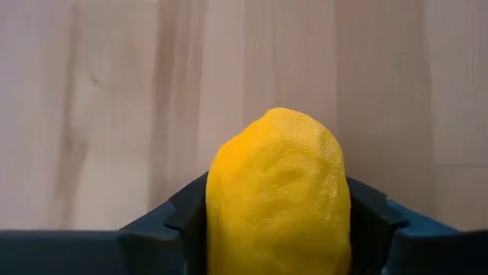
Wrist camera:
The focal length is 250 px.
Query: What is the separation between the fingertips and the yellow lemon?
a: 3.9 cm
b: 2.1 cm
Result: a
